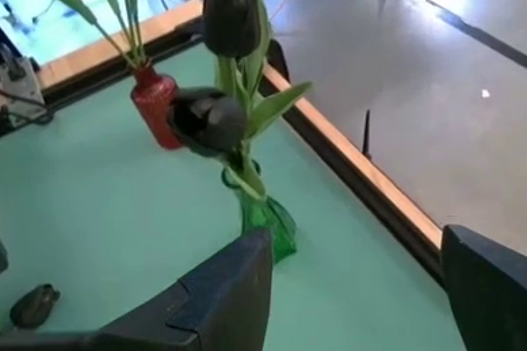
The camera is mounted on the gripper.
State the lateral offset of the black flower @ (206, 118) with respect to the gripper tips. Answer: That's 0.063 m left.
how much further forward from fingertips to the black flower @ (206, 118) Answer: 0.090 m along the approach axis.
